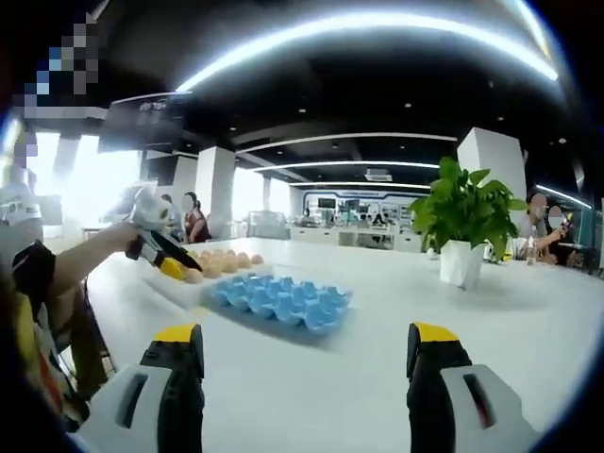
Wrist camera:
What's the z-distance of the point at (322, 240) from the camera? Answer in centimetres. 293.6 centimeters
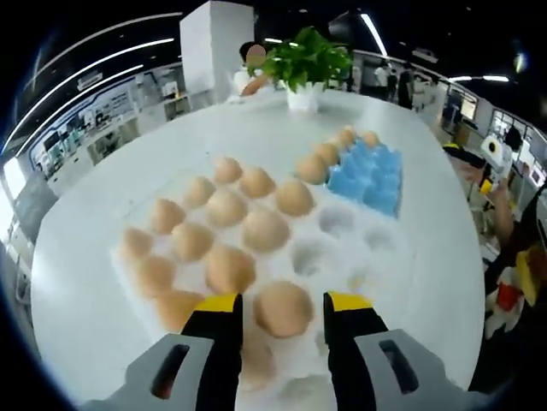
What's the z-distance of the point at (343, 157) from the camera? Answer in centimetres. 27.0 centimeters
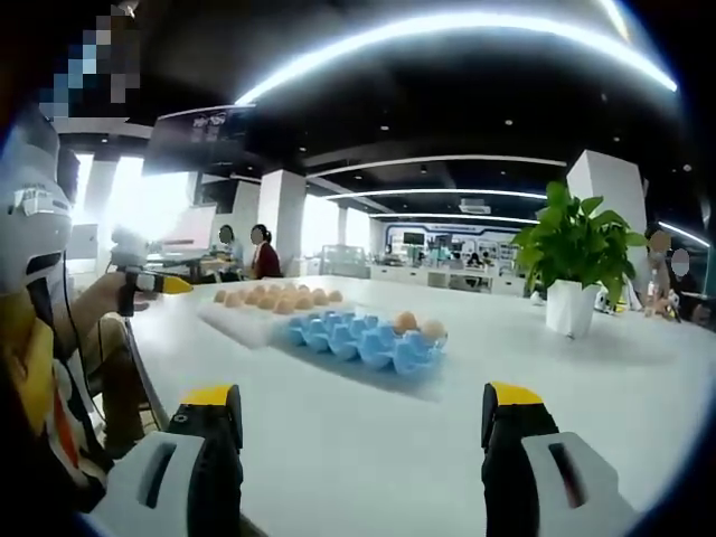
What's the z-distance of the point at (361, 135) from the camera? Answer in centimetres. 301.1 centimeters
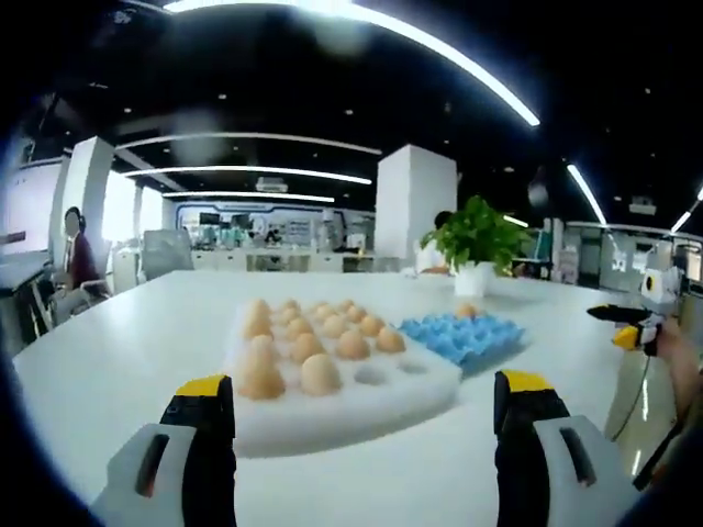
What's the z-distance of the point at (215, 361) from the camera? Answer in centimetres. 24.7 centimeters
